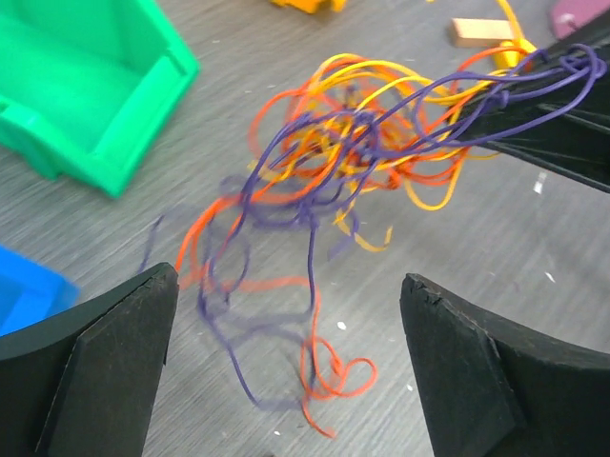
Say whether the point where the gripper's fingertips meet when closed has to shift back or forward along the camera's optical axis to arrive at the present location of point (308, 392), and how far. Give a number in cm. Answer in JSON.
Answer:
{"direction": "forward", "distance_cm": 11.7}

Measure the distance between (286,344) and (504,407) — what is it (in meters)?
0.21

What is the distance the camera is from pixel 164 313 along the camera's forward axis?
134 mm

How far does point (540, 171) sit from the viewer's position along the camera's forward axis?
1.252ft

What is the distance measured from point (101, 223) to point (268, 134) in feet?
0.47

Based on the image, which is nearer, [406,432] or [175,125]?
[406,432]

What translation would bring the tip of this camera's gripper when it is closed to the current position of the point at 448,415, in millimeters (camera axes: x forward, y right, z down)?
(-46, 42, 28)

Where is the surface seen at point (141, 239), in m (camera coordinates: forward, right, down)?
(0.279, -0.112, 0.008)

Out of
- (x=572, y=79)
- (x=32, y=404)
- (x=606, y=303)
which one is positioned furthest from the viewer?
(x=606, y=303)

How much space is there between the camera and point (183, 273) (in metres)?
0.28

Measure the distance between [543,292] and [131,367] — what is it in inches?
13.00

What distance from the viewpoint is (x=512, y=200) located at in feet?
1.19

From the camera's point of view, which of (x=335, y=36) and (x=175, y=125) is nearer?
(x=175, y=125)

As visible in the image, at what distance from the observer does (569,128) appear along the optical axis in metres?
0.17

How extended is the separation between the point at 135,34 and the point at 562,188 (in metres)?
0.38

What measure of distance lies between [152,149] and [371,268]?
0.610 feet

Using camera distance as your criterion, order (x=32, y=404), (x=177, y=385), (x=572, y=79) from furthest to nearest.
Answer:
1. (x=177, y=385)
2. (x=572, y=79)
3. (x=32, y=404)

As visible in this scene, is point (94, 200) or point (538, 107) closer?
point (538, 107)

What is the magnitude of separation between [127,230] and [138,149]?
57 mm

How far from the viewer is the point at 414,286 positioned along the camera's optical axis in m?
0.13

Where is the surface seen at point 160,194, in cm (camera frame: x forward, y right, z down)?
(29.3, -10.4, -2.4)

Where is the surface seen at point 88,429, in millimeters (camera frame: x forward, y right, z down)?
(84, -45, 42)

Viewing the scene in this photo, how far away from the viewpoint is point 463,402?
0.10 m

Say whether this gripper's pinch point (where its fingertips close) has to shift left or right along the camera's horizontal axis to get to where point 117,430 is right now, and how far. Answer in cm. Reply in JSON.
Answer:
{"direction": "left", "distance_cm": 3.9}

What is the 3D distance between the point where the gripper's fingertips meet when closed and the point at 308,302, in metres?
0.14

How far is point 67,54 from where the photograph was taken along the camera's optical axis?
12.36 inches

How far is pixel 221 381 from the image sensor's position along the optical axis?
0.26 meters
